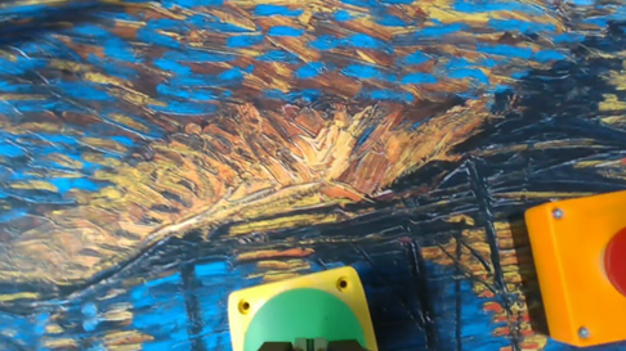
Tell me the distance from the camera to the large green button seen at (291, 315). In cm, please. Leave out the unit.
28.0
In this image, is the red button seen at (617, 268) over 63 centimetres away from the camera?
no
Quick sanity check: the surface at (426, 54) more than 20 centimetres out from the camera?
yes
